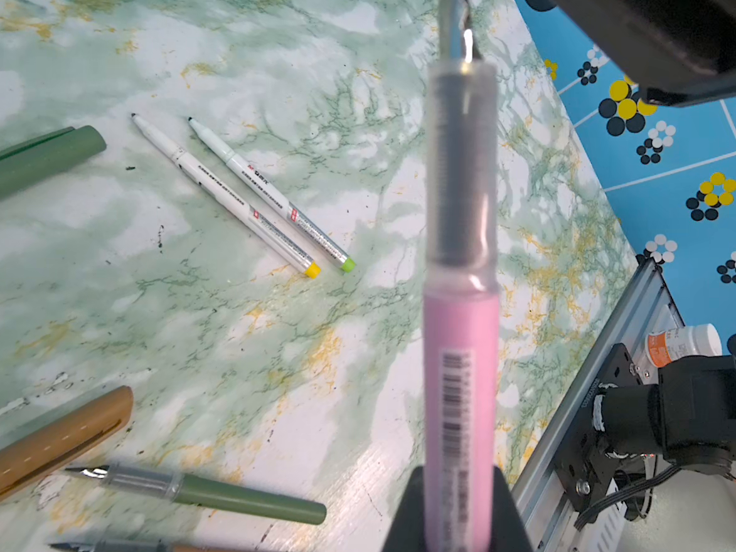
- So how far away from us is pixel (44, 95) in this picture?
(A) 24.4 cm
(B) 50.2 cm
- A
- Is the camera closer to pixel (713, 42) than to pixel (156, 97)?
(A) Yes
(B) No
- A
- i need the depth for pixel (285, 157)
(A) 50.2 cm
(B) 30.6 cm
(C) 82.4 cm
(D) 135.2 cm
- B
